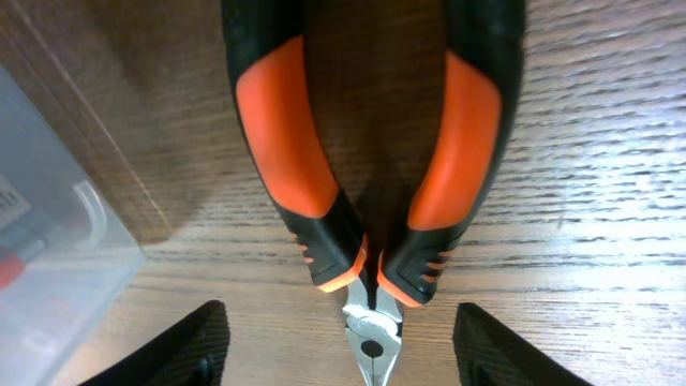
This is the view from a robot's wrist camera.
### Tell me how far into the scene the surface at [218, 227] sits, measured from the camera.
Roughly 118 mm

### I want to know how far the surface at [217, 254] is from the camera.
Roughly 128 mm

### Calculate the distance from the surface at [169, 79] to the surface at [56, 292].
Roughly 70 mm

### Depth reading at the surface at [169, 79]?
Roughly 89 mm

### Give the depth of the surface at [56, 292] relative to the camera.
Roughly 99 mm

